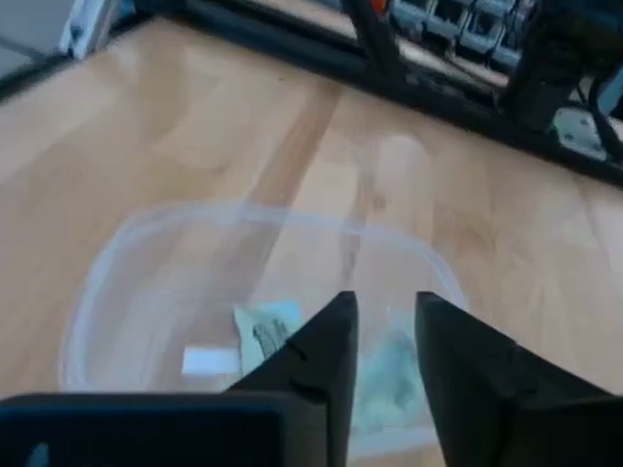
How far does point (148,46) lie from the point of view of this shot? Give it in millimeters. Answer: That's 352 mm.
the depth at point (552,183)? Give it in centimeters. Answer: I'd estimate 36.2 cm.
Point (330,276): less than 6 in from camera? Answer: No
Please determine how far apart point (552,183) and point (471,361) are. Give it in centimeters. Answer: The distance is about 35.7 cm.
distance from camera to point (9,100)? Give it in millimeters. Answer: Estimated at 265 mm.
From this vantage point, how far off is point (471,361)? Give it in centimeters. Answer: It's about 6.7 cm away.
